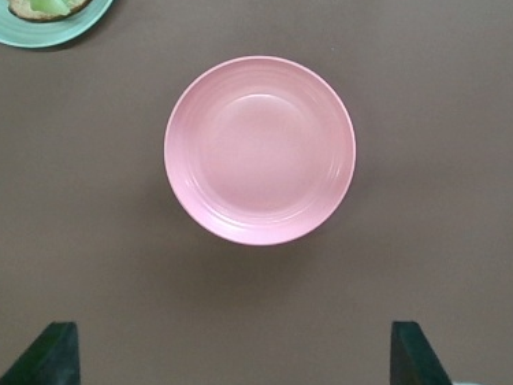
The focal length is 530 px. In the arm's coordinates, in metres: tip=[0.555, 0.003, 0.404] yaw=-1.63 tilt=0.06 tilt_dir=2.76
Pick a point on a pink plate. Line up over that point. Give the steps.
Pink plate: pixel (260, 148)
Spot straight below the gripper: (267, 135)
Offset right in the picture ≈ -0.008 m
Offset up in the picture ≈ -0.014 m
Picture right, in the arm's axes = (cos(yaw), sin(yaw)) = (cos(-1.63), sin(-1.63)) = (-0.059, -0.998)
Picture up, in the arm's axes = (-sin(yaw), cos(yaw)) = (0.998, -0.059)
Move = offset right × picture right + offset up × picture up = -0.008 × (-0.059, -0.998) + (-0.014) × (0.998, -0.059) = (-0.013, 0.009) m
Target = tip + move = (0.555, 0.003) + (-0.013, 0.009) = (0.542, 0.012) m
Distance to move = √((-0.013)² + 0.009²) = 0.016 m
Lined up before moving (within 0.02 m)? 0.016 < 0.02, so yes
